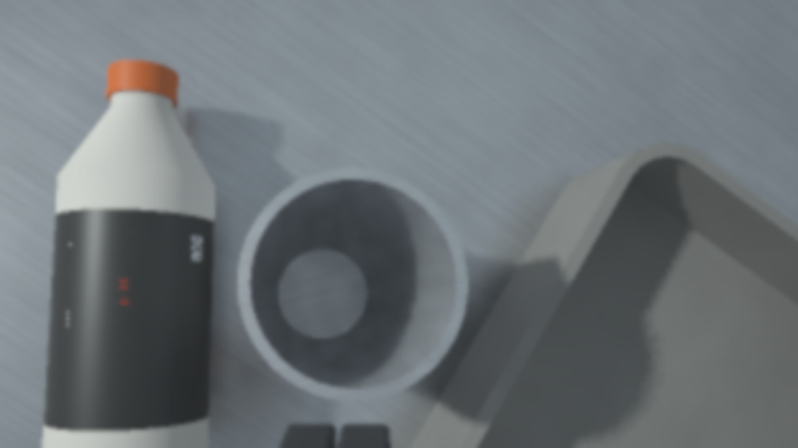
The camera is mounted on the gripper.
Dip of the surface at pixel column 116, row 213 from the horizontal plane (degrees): 5°
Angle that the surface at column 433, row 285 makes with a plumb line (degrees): 2°
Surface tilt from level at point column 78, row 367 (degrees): 27°
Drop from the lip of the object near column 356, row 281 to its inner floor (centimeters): 10 cm
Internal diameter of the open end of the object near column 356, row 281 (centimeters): 7 cm
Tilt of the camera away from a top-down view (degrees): 15°
